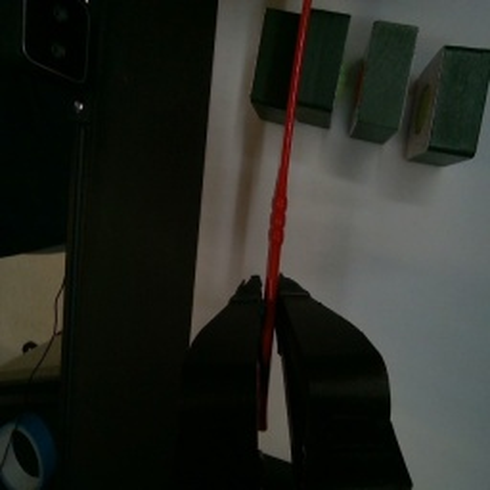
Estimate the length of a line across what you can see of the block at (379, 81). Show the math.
Actual span ≈ 1.9 cm
Opposite edges: (363, 78), (406, 86)
Span in the image = sqrt((406 - 363)^2 + (86 - 78)^2) = 44 px
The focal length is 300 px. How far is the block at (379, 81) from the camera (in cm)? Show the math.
Depth = focal length * actual span / span in the image = 300 * 1.9 / 44 = 13.0 cm
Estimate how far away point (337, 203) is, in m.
0.183
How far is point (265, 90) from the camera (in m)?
0.148
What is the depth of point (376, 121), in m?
0.139
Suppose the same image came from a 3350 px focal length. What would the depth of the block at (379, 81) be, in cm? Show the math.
Depth = focal length * actual span / span in the image = 3350 * 1.9 / 44 = 144.7 cm
